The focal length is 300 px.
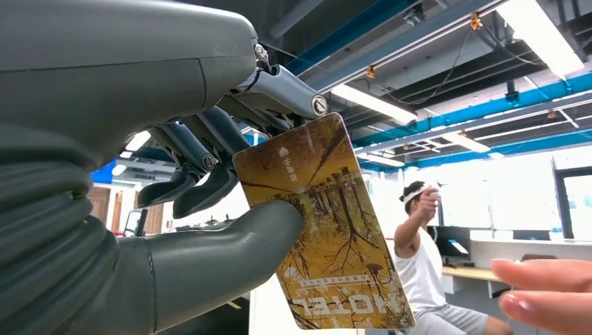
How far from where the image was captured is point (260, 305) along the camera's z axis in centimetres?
40.7

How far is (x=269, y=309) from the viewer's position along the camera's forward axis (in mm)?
414
